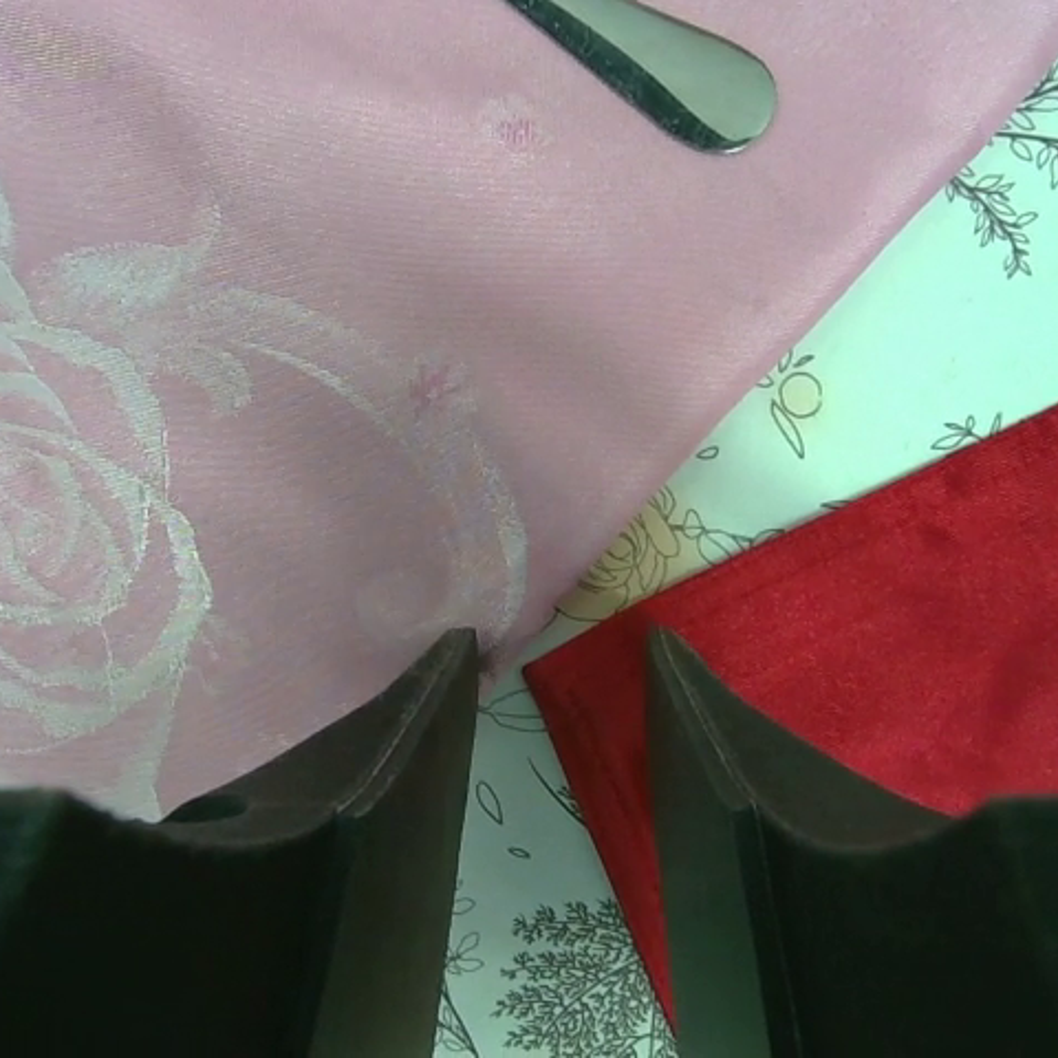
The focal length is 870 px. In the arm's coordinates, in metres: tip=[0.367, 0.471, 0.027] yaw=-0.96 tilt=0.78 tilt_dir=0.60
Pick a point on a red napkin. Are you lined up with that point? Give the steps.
Red napkin: pixel (1039, 616)
Where the gripper would land if lowered straight down: (559, 644)
Offset right in the picture ≈ 0.085 m
Offset up in the picture ≈ 0.005 m
Picture right, in the arm's axes = (cos(yaw), sin(yaw)) = (cos(-0.96), sin(-0.96)) = (0.574, -0.819)
Picture up, in the arm's axes = (-sin(yaw), cos(yaw)) = (0.819, 0.574)
Move = offset right × picture right + offset up × picture up = 0.085 × (0.574, -0.819) + 0.005 × (0.819, 0.574) = (0.053, -0.067) m
Target = tip + move = (0.367, 0.471) + (0.053, -0.067) = (0.420, 0.404) m
Distance to move = √(0.053² + (-0.067)²) = 0.085 m
Lined up (within 0.02 m)? 0.085 ≥ 0.02, so no
